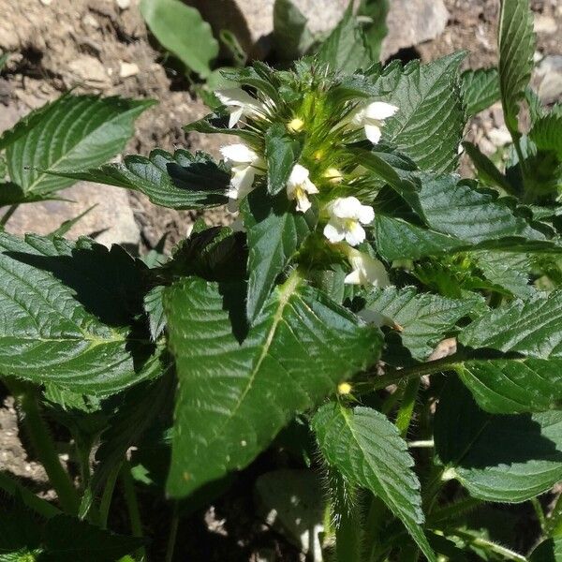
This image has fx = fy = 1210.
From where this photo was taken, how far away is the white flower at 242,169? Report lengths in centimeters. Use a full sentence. The z-distance from the camera to the white flower at 242,169 is 41.1cm.
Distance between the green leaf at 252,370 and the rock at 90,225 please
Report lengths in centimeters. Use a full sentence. The real-world distance between the green leaf at 252,370 and the rock at 90,225 is approximately 36.5cm.
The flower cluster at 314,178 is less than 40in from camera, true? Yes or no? Yes.
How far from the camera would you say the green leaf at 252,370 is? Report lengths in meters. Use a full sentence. Relative to the camera, the green leaf at 252,370 sits at a depth of 0.379m.
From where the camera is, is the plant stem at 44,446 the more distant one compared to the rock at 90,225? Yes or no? No.
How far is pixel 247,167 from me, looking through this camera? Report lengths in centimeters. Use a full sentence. In this image, the depth of pixel 247,167 is roughly 41.1cm.
